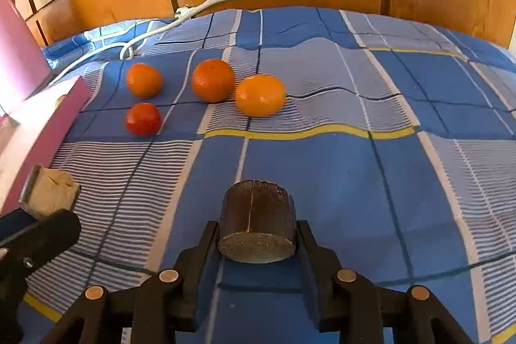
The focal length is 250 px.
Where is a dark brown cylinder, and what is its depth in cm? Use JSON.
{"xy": [258, 215], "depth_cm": 10.0}
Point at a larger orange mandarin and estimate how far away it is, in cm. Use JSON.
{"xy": [258, 94], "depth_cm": 18.4}
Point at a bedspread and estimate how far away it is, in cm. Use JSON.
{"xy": [425, 159], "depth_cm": 14.6}
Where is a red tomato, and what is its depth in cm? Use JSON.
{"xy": [144, 120], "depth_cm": 18.8}
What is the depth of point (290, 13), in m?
0.348
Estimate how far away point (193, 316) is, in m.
0.064
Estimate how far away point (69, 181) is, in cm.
10.6
